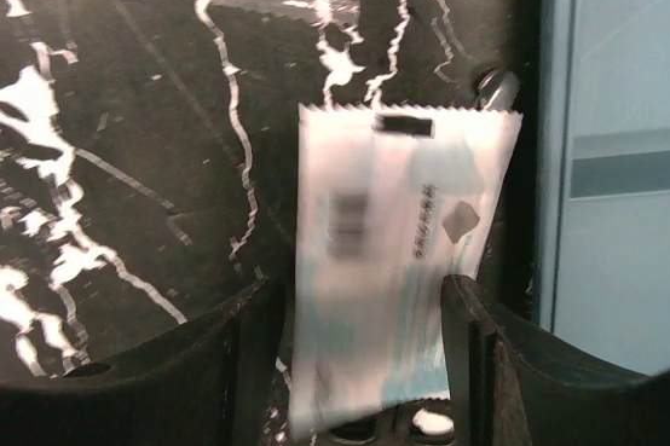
Input: In which lateral direction, left or right, does the white sachet at pixel (399, 178) sit relative to the gripper?
Output: Right
Input: How far do the fingertips need to slide left or right to match up with the insert tray at pixel (653, 117)?
Output: Right 0.08 metres
Input: What distance along the pointing axis separates the jaws from the insert tray at pixel (653, 117)?
Output: 0.02 metres
Input: Depth to the white sachet at pixel (399, 178), please.
Output: 0.13 metres
